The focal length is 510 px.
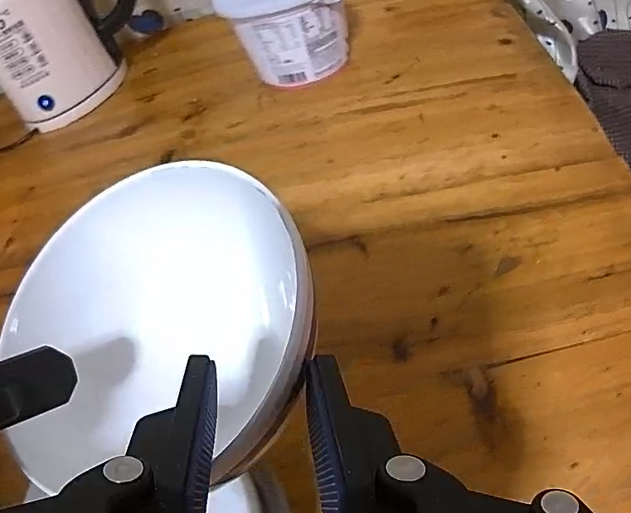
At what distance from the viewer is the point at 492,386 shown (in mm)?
234

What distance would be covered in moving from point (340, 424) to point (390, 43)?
423 millimetres

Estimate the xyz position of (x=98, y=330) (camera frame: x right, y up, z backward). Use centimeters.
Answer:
(-7.9, -2.8, -17.3)

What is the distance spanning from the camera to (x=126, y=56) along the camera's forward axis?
0.58 meters

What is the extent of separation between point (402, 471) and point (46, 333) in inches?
5.45

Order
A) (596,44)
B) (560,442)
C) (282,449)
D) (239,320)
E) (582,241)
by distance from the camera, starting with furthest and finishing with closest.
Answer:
(596,44)
(582,241)
(282,449)
(560,442)
(239,320)

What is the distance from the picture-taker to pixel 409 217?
1.021 ft

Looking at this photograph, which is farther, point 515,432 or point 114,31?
point 114,31

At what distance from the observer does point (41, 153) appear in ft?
1.59

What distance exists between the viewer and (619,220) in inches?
10.55

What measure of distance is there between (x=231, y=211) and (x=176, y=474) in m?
0.10

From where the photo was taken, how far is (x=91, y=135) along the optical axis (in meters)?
0.48

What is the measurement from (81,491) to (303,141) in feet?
1.10

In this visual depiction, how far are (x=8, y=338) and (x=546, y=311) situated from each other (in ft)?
0.81

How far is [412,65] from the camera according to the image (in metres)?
0.41

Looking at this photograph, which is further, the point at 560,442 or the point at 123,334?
the point at 560,442

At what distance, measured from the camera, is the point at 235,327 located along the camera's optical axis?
16.6cm

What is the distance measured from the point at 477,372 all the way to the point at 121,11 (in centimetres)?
49.3

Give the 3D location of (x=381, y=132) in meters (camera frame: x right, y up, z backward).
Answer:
(0.050, 0.091, -0.367)

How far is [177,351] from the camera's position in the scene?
173 mm

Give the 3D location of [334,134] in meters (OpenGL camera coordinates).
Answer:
(0.015, 0.092, -0.378)

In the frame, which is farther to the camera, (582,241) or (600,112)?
(600,112)

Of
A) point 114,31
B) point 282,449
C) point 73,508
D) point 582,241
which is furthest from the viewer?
point 114,31
